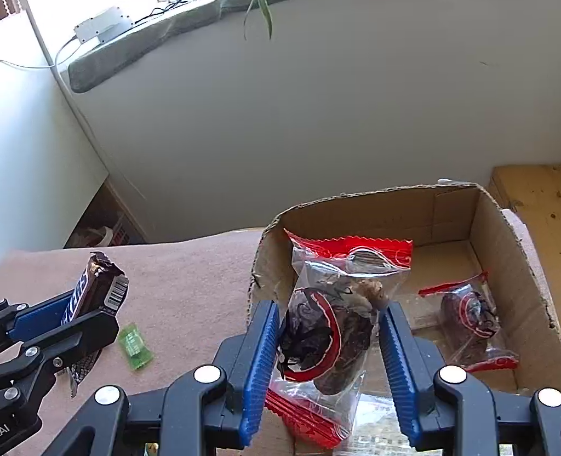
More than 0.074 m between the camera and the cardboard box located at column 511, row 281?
yes

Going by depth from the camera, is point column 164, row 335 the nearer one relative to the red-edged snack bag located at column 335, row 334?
no

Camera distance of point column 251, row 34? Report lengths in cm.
about 53.0 cm

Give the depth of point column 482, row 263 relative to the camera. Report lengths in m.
about 0.231 m

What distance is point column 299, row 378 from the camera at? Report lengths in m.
about 0.109 m

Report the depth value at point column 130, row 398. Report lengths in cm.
about 7.5 cm

